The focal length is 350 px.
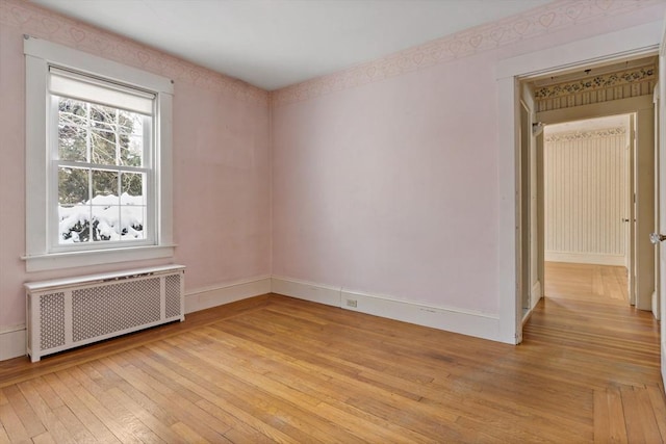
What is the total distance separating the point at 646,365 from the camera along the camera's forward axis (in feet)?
8.41

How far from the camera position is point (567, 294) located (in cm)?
472

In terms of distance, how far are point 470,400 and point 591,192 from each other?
7.05 metres

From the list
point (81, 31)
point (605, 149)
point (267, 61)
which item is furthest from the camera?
point (605, 149)

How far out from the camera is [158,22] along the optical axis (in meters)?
3.10

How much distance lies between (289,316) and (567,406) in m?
2.61

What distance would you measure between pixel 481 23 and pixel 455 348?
9.44 ft

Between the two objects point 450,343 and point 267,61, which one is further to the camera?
point 267,61

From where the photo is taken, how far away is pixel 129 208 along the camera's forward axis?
360cm

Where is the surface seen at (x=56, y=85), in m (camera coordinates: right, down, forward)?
(-2.43, -1.20, 3.05)

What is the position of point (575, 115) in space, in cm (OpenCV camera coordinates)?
(291, -127, 417)

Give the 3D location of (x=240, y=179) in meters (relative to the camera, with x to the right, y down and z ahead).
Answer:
(-1.22, -0.57, 4.61)

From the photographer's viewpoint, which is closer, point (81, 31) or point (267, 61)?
point (81, 31)

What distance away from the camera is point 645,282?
3.96m

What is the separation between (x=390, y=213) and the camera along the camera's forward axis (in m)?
3.83

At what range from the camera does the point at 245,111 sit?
4.64 metres

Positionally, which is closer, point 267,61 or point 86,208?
point 86,208

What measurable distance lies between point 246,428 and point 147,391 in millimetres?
846

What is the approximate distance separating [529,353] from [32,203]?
4266 mm

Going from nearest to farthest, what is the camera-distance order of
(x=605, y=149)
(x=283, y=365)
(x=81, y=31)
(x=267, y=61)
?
(x=283, y=365), (x=81, y=31), (x=267, y=61), (x=605, y=149)

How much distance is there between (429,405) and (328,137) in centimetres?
320

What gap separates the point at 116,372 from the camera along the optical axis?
2539 millimetres

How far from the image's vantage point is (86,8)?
288 cm
